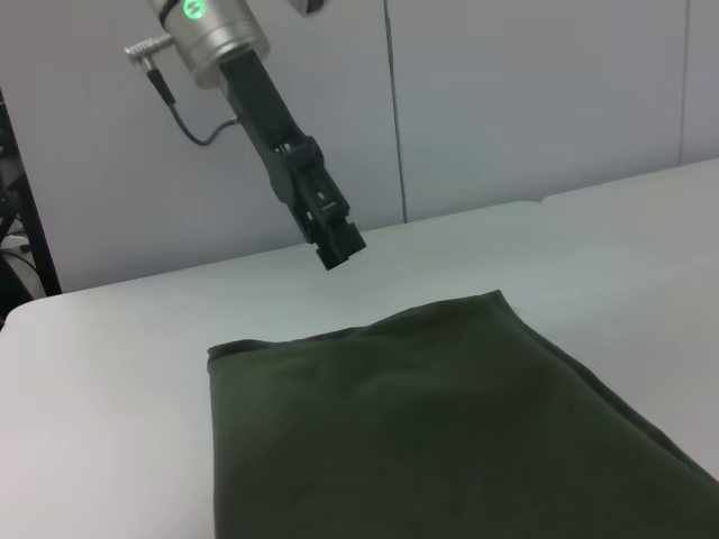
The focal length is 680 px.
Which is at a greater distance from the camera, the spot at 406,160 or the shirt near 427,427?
the spot at 406,160
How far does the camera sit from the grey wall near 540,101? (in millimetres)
835 millimetres
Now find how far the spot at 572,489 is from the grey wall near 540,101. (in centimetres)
60.0 centimetres
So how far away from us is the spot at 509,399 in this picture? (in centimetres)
41.3 centimetres
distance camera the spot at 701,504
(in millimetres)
320 millimetres
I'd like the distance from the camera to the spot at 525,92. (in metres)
0.825 metres
